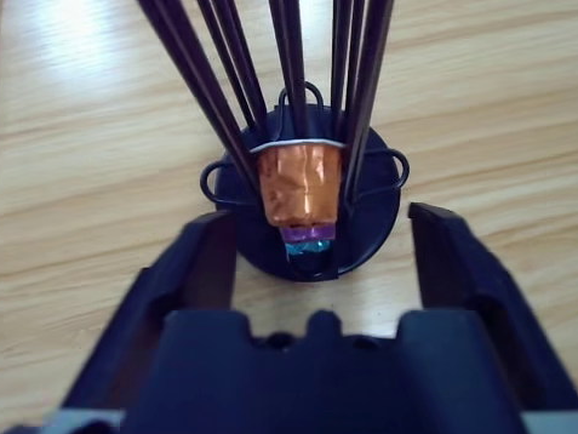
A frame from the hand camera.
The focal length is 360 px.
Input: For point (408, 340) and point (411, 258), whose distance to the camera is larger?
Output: Measured from the camera, the farther of point (408, 340) and point (411, 258) is point (411, 258).
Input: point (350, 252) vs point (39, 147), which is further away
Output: Checking point (350, 252) against point (39, 147), the farther from the camera turns out to be point (39, 147).
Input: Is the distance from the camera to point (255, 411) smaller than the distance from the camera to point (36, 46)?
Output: yes
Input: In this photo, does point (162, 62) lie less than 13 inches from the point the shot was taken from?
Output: yes
